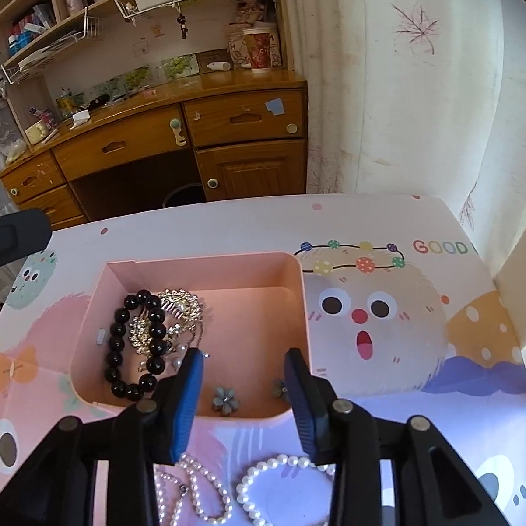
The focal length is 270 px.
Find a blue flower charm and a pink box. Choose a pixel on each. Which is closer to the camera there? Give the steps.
Blue flower charm: pixel (226, 403), depth ≈ 18.3 cm
Pink box: pixel (253, 296), depth ≈ 23.8 cm
Depths: 18.3 < 23.8
Closer to the camera: blue flower charm
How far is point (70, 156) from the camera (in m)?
0.680
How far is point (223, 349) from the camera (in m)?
0.212
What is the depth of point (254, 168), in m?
0.766
